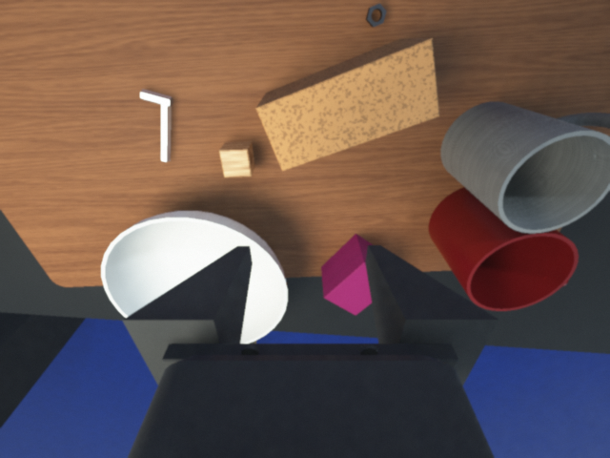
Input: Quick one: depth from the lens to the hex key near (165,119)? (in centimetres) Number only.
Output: 25.6
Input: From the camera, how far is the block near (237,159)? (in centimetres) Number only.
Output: 25.8
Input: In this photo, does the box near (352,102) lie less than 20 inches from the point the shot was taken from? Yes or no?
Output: Yes.
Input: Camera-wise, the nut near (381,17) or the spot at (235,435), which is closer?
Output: spot at (235,435)
